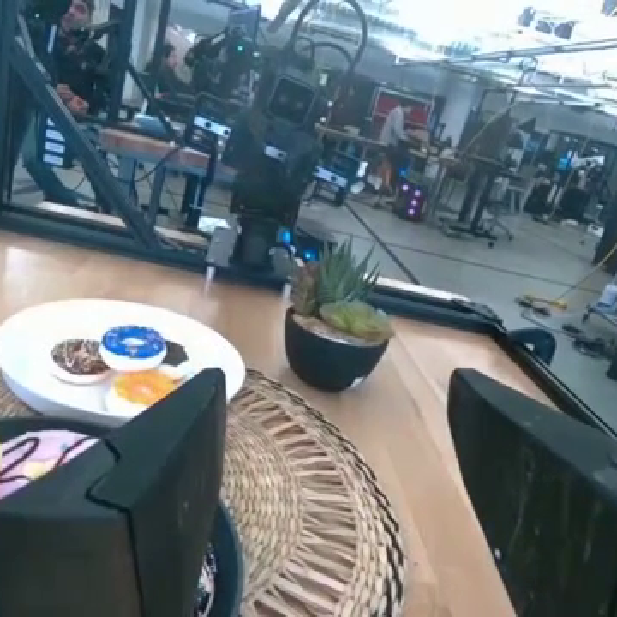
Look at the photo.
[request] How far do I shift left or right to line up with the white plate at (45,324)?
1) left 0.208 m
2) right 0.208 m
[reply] 1
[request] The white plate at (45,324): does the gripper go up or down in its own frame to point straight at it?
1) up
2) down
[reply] 2
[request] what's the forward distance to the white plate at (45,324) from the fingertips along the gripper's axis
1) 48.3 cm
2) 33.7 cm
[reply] 2
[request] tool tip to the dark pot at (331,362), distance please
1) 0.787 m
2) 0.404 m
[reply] 2
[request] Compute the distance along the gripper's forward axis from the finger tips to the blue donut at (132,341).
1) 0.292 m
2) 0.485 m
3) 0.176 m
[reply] 1
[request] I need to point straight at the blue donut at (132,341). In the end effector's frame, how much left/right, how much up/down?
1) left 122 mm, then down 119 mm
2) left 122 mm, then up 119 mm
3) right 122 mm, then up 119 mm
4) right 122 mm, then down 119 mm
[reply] 1
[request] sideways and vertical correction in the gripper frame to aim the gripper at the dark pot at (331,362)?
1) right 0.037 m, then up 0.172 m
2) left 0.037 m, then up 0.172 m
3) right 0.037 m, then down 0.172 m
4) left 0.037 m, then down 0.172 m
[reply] 3
